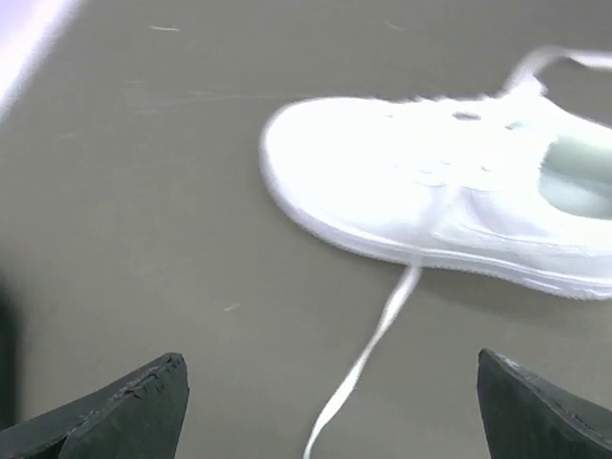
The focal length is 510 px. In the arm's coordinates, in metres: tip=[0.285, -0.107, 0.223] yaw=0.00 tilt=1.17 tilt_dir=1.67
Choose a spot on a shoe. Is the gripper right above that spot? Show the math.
Shoe: at (503, 186)
Going straight down, the gripper lands at: (403, 412)
Error right in the image ≈ 0.066 m
Error up in the image ≈ 0.107 m
Image right, in the arm's axes = (cos(yaw), sin(yaw)) = (cos(0.00), sin(0.00)) = (1.000, 0.000)
Image up, in the arm's axes = (-sin(yaw), cos(yaw)) = (0.000, 1.000)
Move = error right × image right + error up × image up = 0.066 × (1.000, 0.000) + 0.107 × (0.000, 1.000) = (0.066, 0.107) m
Target = tip + move = (0.285, -0.107) + (0.066, 0.107) = (0.351, 0.000) m
Length of the move = √(0.066² + 0.107²) = 0.126 m
Lined up (within 0.02 m)? 0.126 ≥ 0.02, so no
